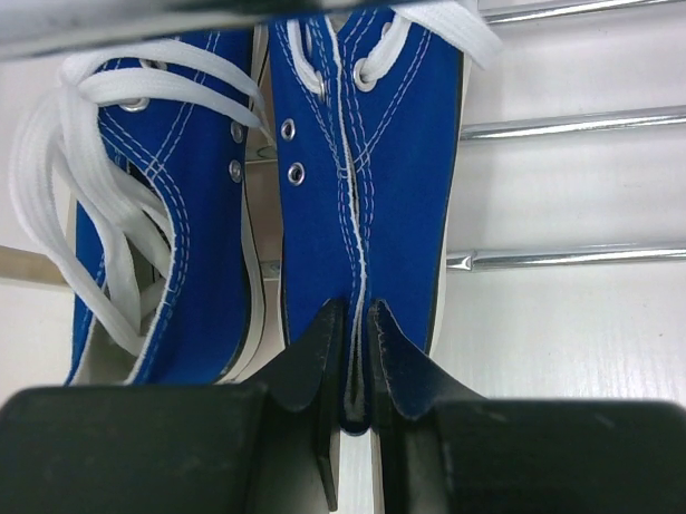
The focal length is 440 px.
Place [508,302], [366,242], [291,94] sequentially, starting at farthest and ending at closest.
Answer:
1. [508,302]
2. [291,94]
3. [366,242]

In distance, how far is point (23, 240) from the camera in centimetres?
26.1

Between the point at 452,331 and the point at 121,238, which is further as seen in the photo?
the point at 452,331

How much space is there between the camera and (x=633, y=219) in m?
0.20

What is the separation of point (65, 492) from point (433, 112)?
15.7 centimetres

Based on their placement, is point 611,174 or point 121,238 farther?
point 611,174

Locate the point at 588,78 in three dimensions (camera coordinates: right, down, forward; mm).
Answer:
(122, -89, 212)

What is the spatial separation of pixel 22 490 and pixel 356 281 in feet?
0.37

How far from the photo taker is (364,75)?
155 millimetres

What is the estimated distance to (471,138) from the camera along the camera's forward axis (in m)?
0.22

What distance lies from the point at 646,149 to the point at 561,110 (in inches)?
1.69

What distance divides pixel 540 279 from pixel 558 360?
0.04 meters

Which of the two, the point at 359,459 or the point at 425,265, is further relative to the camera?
the point at 359,459

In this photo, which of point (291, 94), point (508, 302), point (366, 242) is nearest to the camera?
point (366, 242)

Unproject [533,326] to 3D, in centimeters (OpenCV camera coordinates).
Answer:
(8.8, 3.2, 19.8)

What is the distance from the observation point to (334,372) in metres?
0.09

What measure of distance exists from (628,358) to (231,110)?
0.20 m

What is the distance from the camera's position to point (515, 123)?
0.21 meters

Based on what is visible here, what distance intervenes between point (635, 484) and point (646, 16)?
0.862 ft

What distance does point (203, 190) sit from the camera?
170 mm

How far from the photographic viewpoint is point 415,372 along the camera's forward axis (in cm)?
8.4

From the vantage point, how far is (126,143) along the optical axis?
0.509ft

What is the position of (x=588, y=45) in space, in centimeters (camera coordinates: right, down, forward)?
(12.4, -10.7, 21.5)
